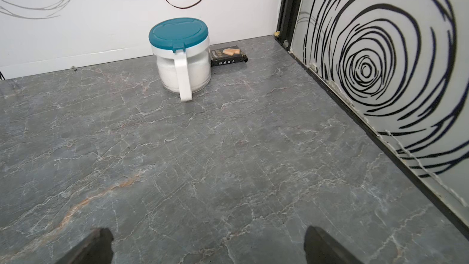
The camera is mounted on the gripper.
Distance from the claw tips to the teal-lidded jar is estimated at 20 centimeters.
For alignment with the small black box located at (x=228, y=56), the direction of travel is right.
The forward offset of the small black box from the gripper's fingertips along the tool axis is 31 centimeters.
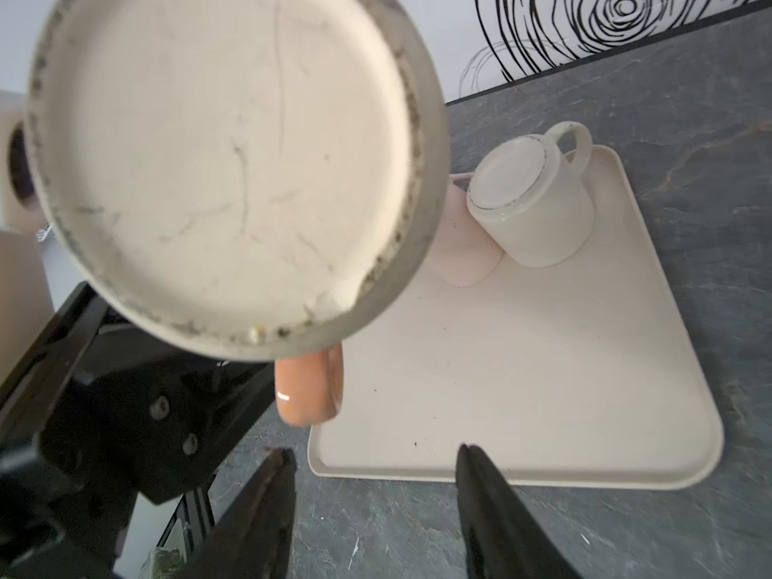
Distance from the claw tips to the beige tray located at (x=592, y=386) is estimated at 23 centimeters.
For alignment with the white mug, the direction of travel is right.
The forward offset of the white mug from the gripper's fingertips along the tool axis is 20 centimeters.
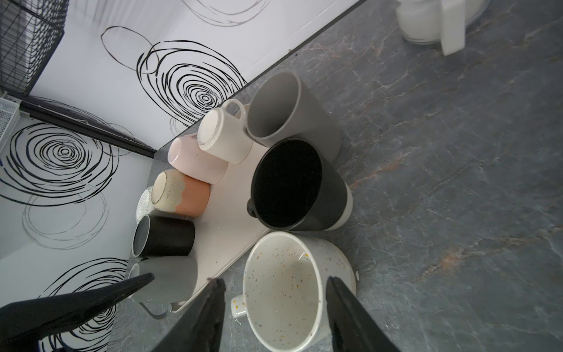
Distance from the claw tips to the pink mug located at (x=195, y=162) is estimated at 35 centimeters.
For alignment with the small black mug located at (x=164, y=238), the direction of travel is left.
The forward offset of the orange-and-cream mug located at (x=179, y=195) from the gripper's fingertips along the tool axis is 29 centimeters.
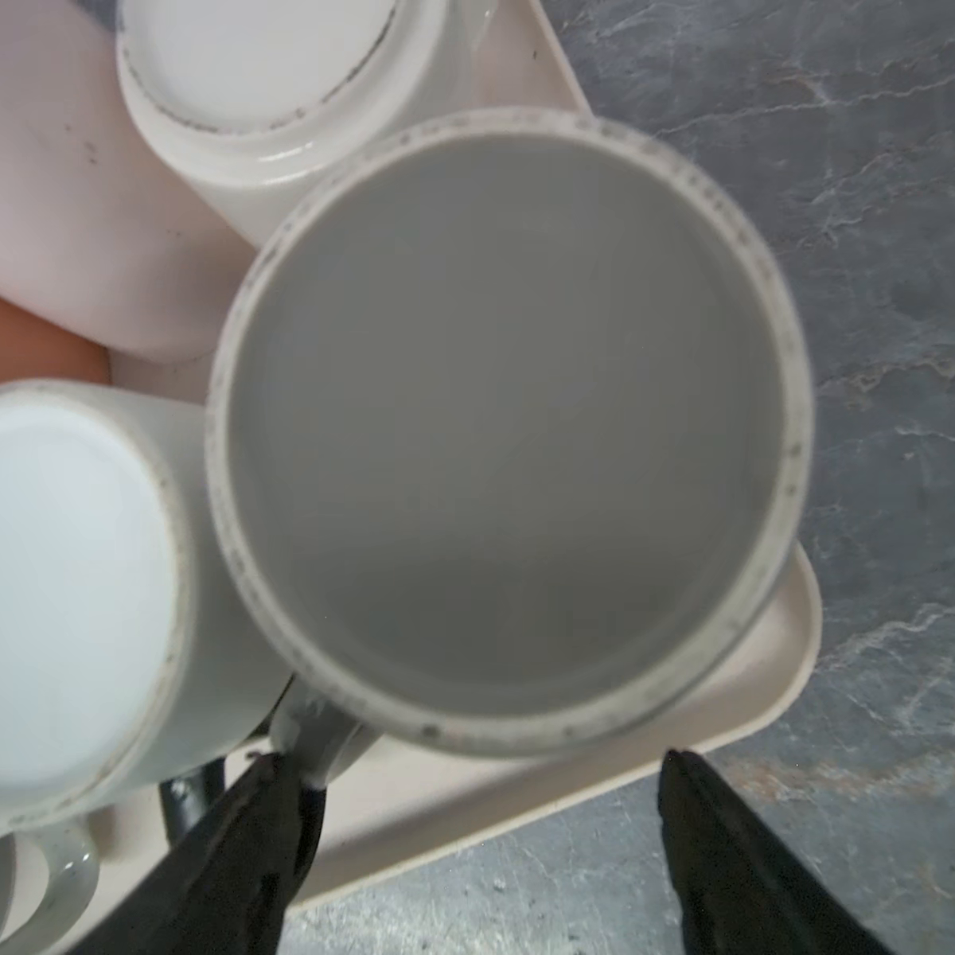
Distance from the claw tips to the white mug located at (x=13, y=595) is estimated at 8 centimeters.
